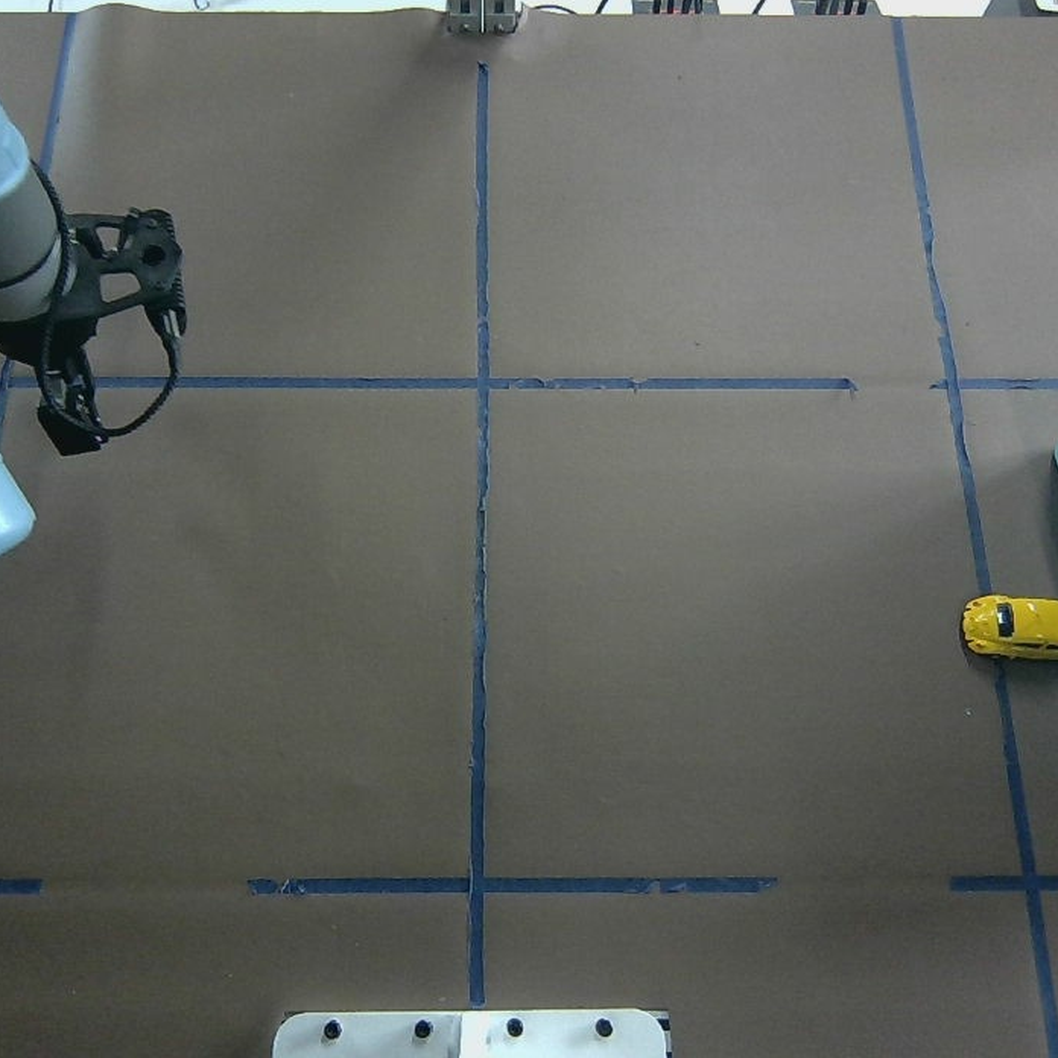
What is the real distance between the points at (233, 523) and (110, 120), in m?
0.42
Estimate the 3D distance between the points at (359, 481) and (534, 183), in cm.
33.0
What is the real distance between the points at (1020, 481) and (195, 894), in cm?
71.3
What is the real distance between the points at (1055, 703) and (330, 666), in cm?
55.0
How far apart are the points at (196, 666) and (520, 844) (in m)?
0.28
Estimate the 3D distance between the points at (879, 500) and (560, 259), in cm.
34.3
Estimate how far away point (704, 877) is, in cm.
76.1
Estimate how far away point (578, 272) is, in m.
0.94
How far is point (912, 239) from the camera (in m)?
0.95
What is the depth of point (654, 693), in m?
0.80
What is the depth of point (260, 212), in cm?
95.7
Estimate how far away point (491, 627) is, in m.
0.82
